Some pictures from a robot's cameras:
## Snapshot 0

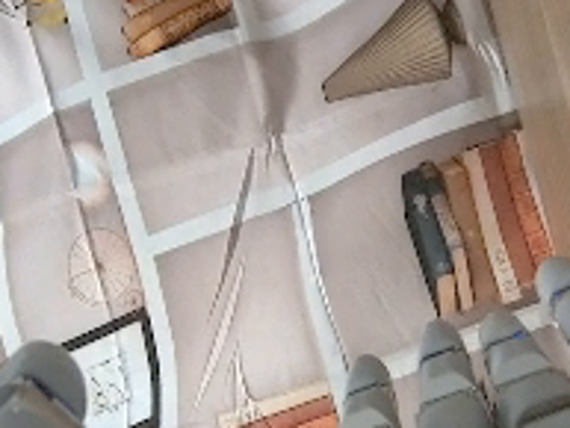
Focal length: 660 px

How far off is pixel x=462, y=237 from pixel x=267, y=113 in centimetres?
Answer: about 21.0 centimeters
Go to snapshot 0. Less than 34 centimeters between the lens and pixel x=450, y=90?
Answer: no
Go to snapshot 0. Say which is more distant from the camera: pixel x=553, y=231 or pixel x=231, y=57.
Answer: pixel x=231, y=57
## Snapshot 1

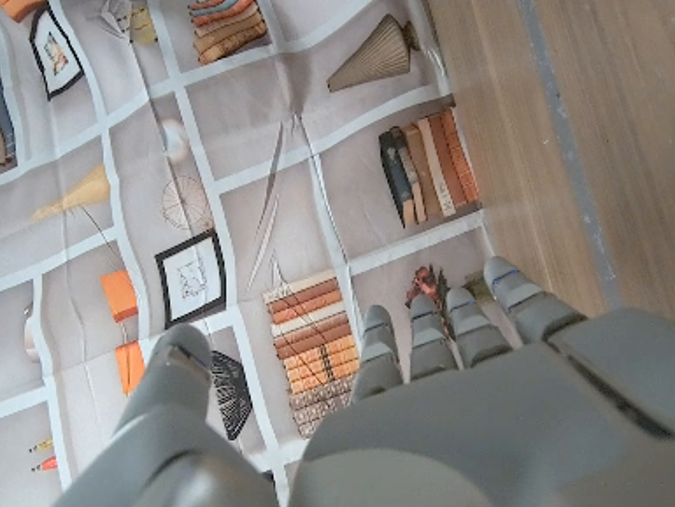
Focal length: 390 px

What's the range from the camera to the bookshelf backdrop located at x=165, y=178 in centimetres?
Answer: about 58.5 centimeters
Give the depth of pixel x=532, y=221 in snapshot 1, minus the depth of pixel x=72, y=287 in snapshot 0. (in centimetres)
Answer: -30.7 centimeters
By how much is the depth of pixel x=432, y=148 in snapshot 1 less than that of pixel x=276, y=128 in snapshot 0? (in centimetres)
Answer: 10.3 centimeters
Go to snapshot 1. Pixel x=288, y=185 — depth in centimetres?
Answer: about 56.3 centimeters
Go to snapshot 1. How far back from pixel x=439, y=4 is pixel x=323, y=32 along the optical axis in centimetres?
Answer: about 10.3 centimeters
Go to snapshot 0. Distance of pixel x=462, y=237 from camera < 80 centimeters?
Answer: yes
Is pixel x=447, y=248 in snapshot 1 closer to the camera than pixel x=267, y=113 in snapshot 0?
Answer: yes
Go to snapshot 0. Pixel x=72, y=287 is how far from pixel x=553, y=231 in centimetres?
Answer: about 43.3 centimeters
